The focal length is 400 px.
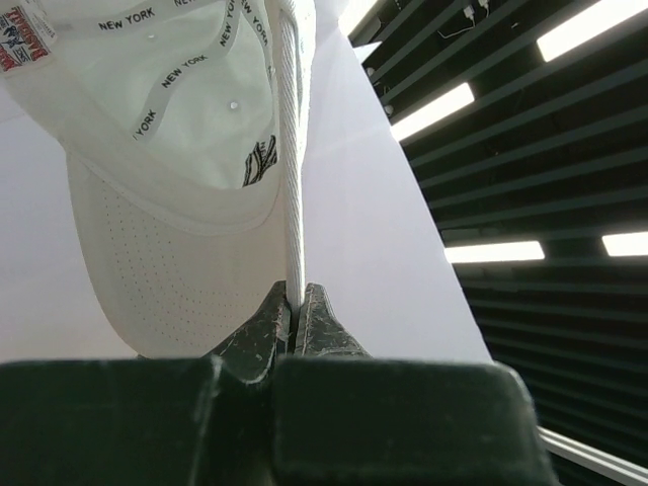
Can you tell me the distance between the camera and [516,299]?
2467mm

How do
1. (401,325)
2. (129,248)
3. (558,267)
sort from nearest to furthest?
(129,248)
(401,325)
(558,267)

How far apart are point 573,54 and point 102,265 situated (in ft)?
6.224

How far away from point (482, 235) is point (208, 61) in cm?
245.1

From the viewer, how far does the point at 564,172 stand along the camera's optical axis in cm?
179.9

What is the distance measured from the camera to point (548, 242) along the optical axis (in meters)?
2.064

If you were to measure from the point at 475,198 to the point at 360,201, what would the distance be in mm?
1718

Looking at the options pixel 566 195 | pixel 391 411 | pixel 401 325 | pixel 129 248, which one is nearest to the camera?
pixel 391 411

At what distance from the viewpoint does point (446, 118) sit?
2.187 m

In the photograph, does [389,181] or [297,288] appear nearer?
[297,288]

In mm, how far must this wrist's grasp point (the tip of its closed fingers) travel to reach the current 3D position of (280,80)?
74

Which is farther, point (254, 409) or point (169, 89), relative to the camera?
point (169, 89)

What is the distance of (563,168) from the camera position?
1799mm

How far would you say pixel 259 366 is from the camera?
0.073m

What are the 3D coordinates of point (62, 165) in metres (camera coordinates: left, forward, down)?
(0.420, 0.651, -0.135)

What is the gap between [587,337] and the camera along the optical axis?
7.073 ft

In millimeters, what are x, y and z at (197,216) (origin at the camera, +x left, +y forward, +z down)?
(65, 217, -17)

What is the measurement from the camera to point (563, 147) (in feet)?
5.799

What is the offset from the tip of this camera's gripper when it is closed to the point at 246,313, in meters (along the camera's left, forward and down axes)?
(0.031, 0.056, 0.018)

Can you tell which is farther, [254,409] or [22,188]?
[22,188]

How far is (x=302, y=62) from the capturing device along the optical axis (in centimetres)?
12.9

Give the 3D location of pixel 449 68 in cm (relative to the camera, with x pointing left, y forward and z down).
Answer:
(-68.7, 204.3, -92.4)

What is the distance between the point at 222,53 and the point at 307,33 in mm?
114

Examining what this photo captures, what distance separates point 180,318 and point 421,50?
2304mm

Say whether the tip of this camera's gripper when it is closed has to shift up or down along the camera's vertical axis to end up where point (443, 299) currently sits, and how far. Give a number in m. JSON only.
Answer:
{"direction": "down", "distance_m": 0.102}

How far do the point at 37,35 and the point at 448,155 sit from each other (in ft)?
7.754

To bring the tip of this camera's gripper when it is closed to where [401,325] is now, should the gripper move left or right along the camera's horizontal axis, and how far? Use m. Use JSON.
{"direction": "right", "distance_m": 0.188}
